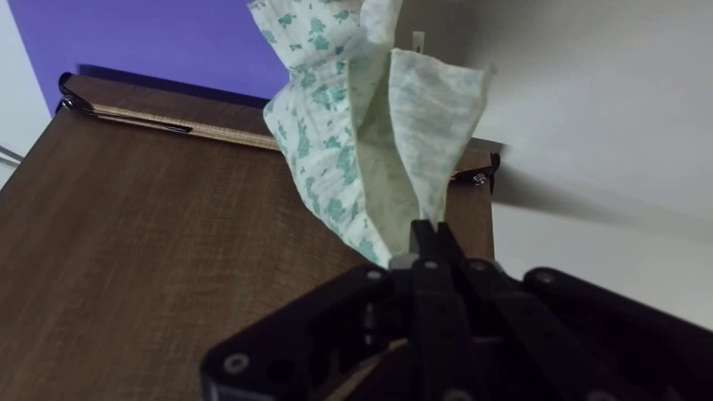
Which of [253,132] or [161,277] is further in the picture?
[253,132]

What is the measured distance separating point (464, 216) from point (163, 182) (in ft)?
0.839

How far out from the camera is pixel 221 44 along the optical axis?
0.358 meters

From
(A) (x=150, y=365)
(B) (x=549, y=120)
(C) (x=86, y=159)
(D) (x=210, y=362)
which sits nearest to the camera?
(D) (x=210, y=362)

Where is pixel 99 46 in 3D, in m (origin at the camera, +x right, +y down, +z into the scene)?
(-0.233, -0.141, 0.368)

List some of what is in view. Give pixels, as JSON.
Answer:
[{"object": "cloth", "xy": [329, 139]}]

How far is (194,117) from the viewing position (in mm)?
361

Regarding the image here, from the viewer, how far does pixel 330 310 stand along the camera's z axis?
0.339ft

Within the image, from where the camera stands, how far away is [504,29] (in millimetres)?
337

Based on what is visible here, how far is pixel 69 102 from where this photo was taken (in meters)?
0.353

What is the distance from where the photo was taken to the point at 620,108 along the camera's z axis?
36.9 centimetres

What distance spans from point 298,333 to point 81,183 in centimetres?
31.8

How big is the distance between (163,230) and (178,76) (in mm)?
153

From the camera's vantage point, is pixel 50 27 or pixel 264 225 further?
pixel 50 27

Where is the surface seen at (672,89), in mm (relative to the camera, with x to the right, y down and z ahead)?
(273, -98, 356)

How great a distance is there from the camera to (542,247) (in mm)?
468

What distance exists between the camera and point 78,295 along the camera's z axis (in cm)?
28.3

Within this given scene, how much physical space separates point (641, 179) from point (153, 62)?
483 millimetres
